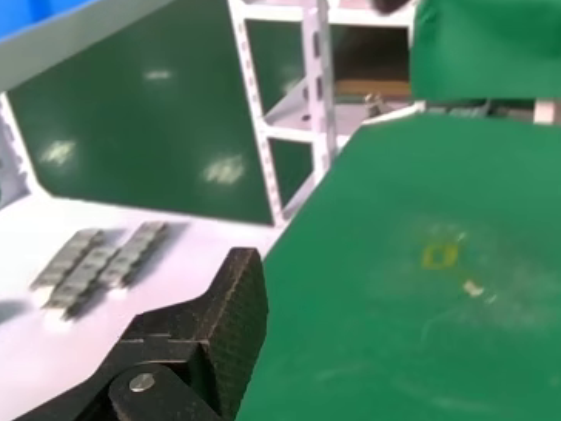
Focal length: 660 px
> Is point (350, 264) further away from the camera than point (161, 392)?
a: Yes
b: No
a
> Let me know the depth of point (3, 364).
a: 37.4 inches
b: 26.2 inches
c: 53.4 inches
d: 76.2 inches
b
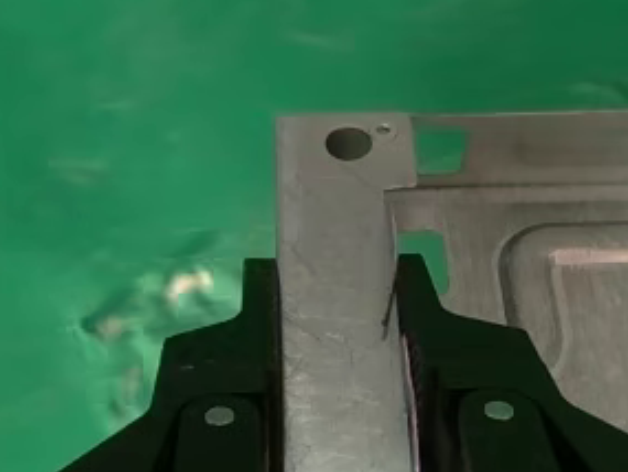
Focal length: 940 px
> Is point (219, 435) further away from the camera than point (320, 351)?
a: No
b: Yes
a
> Let me know the depth of point (432, 84).
a: 5.3 inches
b: 7.5 inches
c: 10.7 inches
c
